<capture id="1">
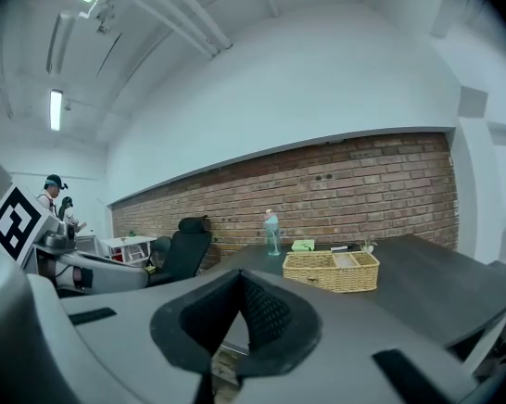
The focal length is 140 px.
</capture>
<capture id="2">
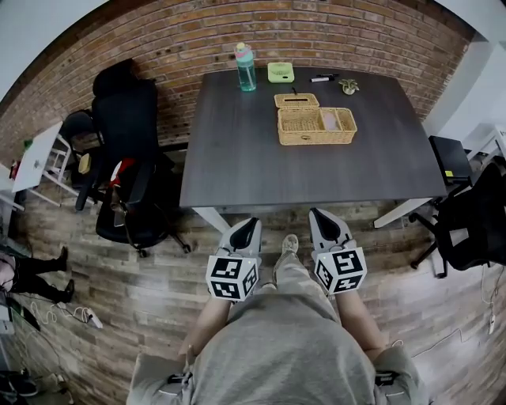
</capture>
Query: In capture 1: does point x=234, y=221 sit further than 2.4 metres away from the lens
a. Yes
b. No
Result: b
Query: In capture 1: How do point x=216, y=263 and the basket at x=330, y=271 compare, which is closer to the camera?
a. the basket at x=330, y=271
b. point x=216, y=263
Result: a
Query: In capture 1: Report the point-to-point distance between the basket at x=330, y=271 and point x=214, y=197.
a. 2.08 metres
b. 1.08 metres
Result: b
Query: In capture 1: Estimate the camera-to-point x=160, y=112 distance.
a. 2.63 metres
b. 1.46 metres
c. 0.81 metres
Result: b
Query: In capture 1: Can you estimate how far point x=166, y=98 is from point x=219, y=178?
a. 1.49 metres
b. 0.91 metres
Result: a
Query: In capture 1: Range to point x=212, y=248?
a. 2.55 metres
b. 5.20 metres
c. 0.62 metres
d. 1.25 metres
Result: d
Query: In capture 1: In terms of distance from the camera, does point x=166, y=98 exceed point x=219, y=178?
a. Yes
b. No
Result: a
